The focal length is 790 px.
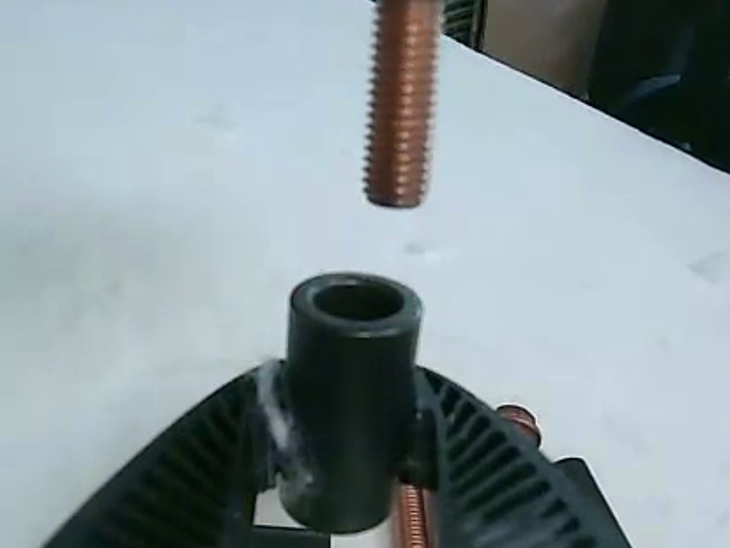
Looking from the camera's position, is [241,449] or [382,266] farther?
[382,266]

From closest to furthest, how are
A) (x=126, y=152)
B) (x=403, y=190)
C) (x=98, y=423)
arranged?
(x=403, y=190) < (x=98, y=423) < (x=126, y=152)

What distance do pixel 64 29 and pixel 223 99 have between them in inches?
4.61

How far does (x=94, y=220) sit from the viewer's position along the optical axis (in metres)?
0.35

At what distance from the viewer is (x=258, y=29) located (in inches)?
21.11

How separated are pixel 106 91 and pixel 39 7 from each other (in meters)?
0.11

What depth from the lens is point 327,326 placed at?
0.383 feet

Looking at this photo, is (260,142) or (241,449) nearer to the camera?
(241,449)

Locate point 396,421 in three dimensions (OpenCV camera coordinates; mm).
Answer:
(5, 23, 123)

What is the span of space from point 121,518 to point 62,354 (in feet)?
0.67

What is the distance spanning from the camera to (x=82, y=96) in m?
0.43

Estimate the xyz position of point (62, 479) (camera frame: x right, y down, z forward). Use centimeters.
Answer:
(-9.3, 6.4, 24.9)

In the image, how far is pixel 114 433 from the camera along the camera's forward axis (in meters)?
0.27

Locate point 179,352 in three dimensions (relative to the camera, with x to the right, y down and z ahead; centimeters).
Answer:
(-6.9, 2.9, 29.8)

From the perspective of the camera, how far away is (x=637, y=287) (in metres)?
0.37

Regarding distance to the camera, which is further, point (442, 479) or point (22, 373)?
point (22, 373)

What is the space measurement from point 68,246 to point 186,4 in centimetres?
27.4

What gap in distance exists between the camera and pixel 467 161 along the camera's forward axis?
17.42 inches

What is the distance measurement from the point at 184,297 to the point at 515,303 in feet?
0.47

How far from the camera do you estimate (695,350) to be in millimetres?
343

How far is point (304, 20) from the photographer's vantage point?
559mm

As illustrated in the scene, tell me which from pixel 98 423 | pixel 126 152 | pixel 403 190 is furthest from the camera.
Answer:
pixel 126 152

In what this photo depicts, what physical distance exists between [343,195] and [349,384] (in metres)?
0.28
